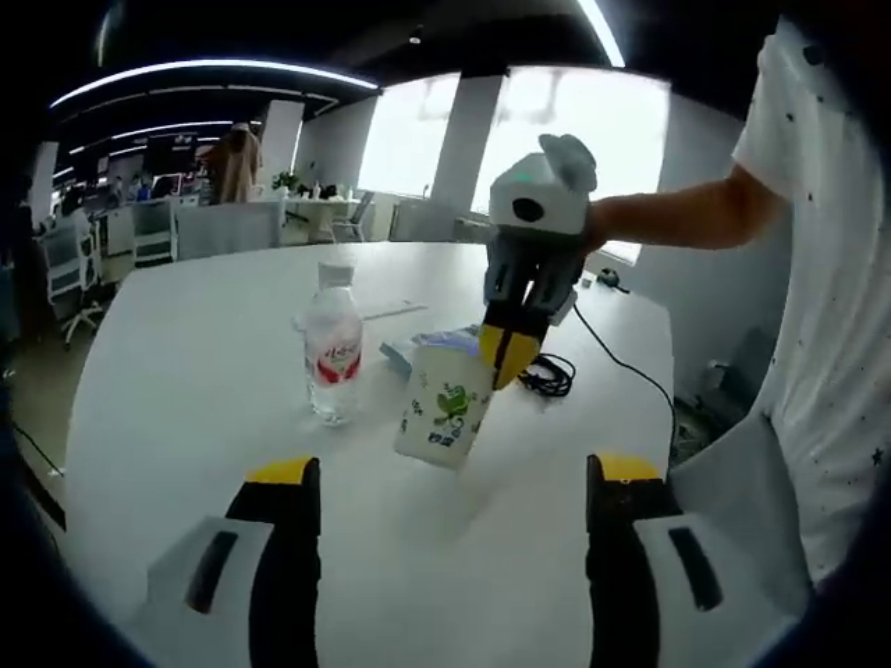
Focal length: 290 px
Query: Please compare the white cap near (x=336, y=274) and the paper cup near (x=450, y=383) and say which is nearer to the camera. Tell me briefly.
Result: The paper cup, it seems.
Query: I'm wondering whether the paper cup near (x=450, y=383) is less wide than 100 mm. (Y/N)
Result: Y
